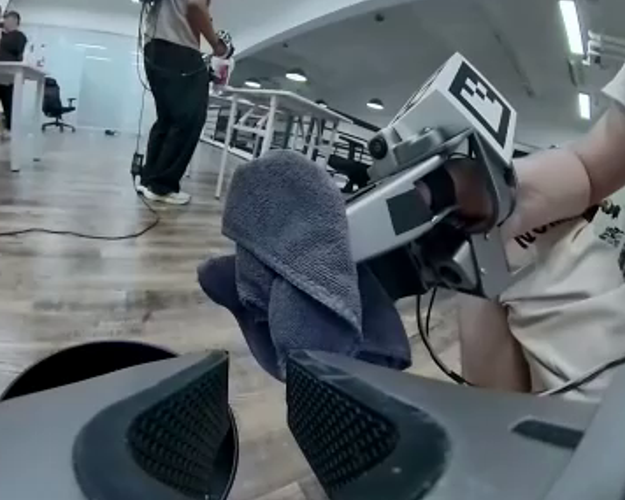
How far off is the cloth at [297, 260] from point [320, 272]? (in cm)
about 1 centimeter
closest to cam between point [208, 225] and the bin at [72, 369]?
the bin at [72, 369]
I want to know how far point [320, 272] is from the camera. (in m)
about 0.11 meters
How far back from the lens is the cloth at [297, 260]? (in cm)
about 11 centimeters
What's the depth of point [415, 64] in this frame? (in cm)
about 380 centimeters
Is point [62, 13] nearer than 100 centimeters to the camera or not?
no
